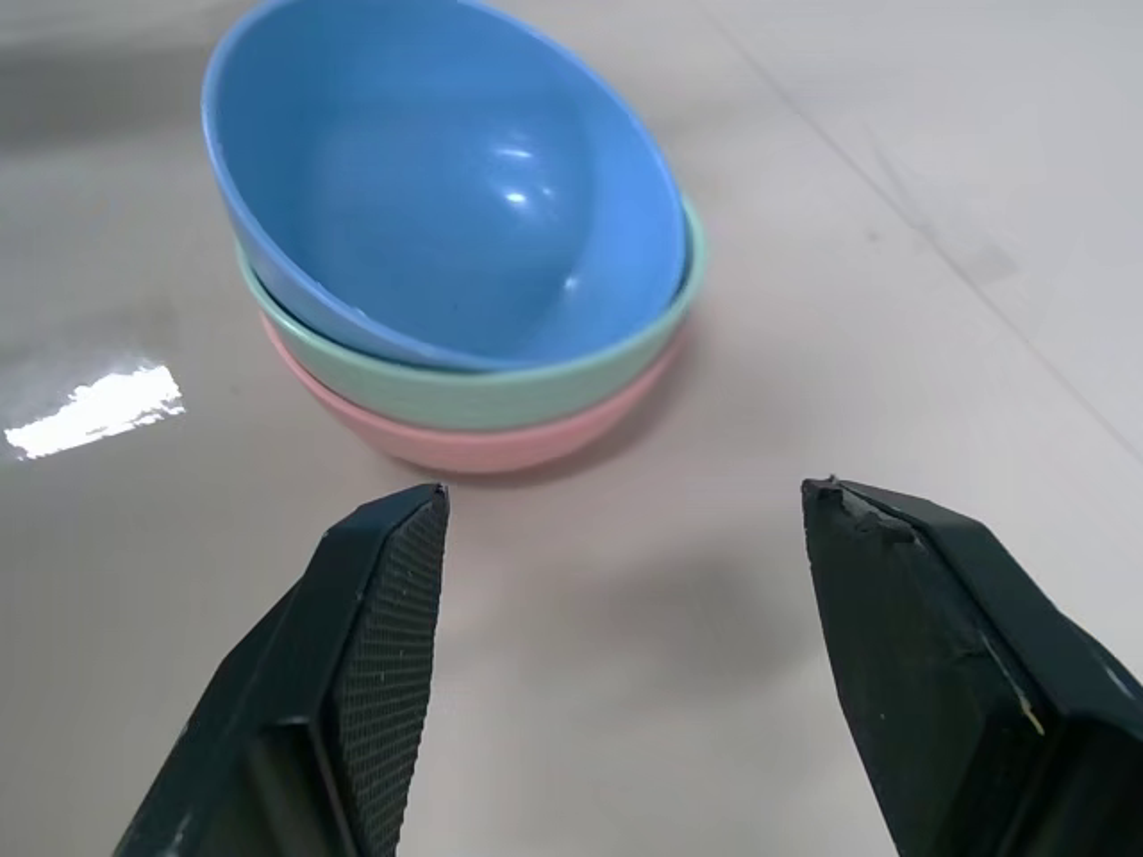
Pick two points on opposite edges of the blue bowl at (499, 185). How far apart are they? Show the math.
Actual span ≈ 13.1 cm
Edge pixels: (220, 185), (674, 185)
Span in the image = 674 - 220 = 454 px
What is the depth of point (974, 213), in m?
0.343
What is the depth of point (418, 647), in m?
0.085
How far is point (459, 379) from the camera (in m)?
0.164
